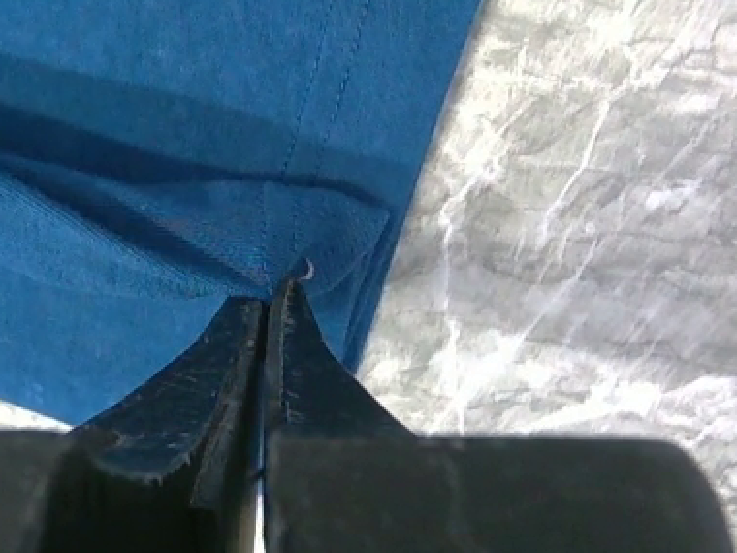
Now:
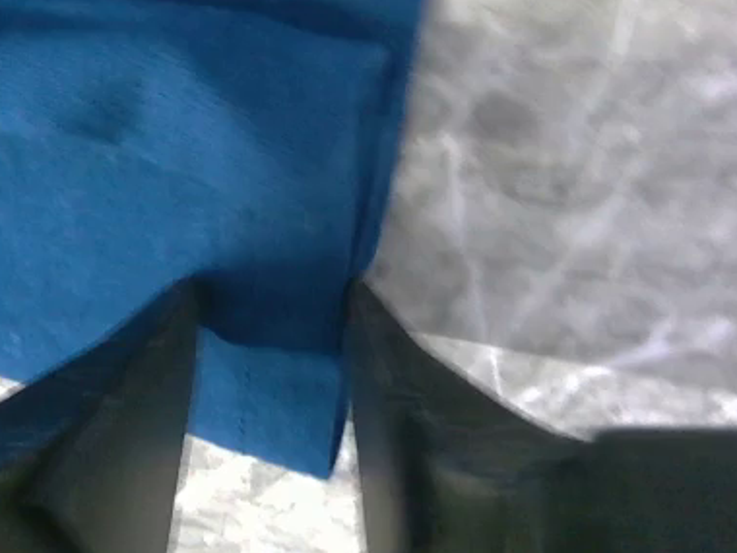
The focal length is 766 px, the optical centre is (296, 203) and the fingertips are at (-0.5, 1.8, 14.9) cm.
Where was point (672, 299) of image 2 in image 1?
[611, 368]
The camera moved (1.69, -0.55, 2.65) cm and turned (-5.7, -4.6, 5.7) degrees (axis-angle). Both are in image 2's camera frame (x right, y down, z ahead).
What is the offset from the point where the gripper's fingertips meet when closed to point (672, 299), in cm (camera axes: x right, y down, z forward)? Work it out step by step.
Match in image 1: (611, 368)
Lens distortion: small
Without the rotation = (611, 368) rotated by (5.7, 4.6, -5.7) degrees = (692, 259)
Parallax in y = 259 - 299 = -40 px
Pixels from centre = 259 - 203 = 56 px
Depth = (focal length * move down - pixels from centre * move ahead) / parallax = (766 * (-0.55) - 56 * 2.65) / (-40) = (-421.3 - 148.4) / (-40) = -569.7 / (-40) = 14.2 cm
Right of the camera = (x - centre x) * depth / focal length = (672 - 296) * 14.2 / 766 = 7.0 cm
Down from the camera = (y - centre y) * depth / focal length = (299 - 203) * 14.2 / 766 = 1.8 cm
From the fingertips = (right, down, depth) - fingertips = (7.0, 1.8, 14.2) - (-0.5, 1.8, 14.9) = (7.5, 0.0, -0.7) cm
Between the fingers? no
